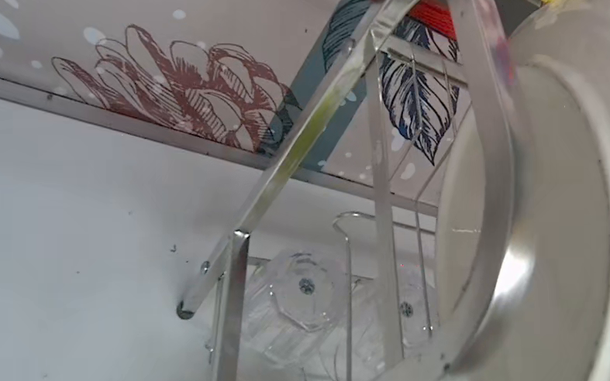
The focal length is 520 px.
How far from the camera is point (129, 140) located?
1.891 ft

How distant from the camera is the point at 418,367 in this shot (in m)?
0.156

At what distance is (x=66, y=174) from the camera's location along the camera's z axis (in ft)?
1.751

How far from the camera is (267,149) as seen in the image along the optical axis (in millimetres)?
664

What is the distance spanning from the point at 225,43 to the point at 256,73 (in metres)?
0.047

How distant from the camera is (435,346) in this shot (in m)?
0.151

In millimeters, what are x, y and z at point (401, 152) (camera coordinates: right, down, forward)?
(132, -48, 675)

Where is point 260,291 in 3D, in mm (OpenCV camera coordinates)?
(-28, 68, 407)

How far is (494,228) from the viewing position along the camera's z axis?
0.450 feet

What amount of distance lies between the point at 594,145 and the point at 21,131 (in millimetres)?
521

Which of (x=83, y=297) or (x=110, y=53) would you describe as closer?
(x=83, y=297)

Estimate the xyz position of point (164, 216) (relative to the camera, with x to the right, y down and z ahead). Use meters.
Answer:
(-0.128, 0.021, 0.551)

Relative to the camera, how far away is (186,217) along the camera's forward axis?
56.0 centimetres

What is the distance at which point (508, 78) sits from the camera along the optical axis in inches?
5.81

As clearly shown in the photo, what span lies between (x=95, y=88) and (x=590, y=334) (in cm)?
55.2

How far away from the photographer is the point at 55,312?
47.5cm

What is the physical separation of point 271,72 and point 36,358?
310 mm

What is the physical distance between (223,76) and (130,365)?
0.272m

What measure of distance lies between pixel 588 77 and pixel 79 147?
499mm
